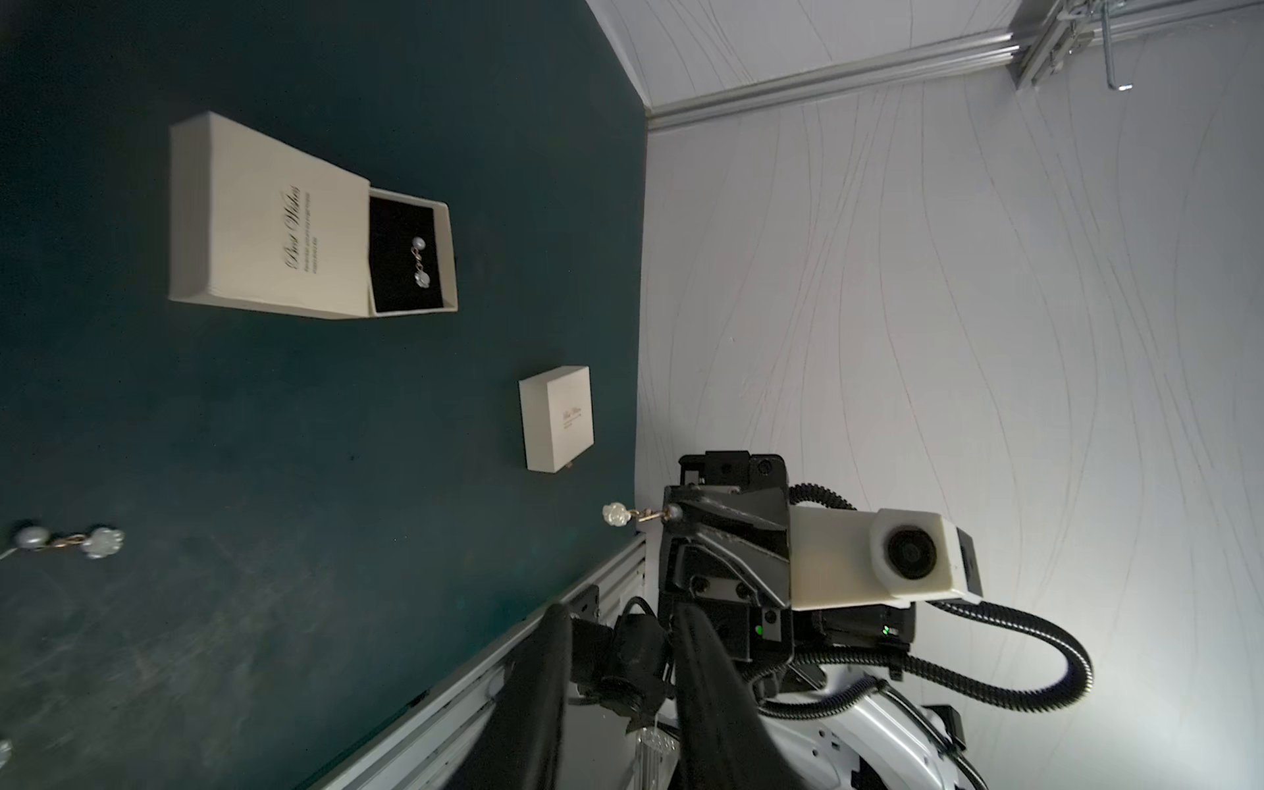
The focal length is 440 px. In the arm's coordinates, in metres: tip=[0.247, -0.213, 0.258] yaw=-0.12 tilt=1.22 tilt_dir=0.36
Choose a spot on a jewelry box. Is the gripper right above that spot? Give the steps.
Jewelry box: pixel (266, 220)
Going straight down, the gripper lands at: (94, 504)
Offset right in the picture ≈ 0.046 m
Offset up in the picture ≈ 0.123 m
Picture right, in the arm's axes = (cos(yaw), sin(yaw)) = (cos(-0.12), sin(-0.12)) = (0.993, -0.120)
Picture up, in the arm's axes = (-sin(yaw), cos(yaw)) = (0.120, 0.993)
Move = offset right × picture right + offset up × picture up = 0.046 × (0.993, -0.120) + 0.123 × (0.120, 0.993) = (0.060, 0.117) m
Goal = tip + move = (0.247, -0.213) + (0.060, 0.117) = (0.307, -0.096) m
Length of the move = √(0.060² + 0.117²) = 0.131 m
Lined up (within 0.02 m)? 0.131 ≥ 0.02, so no
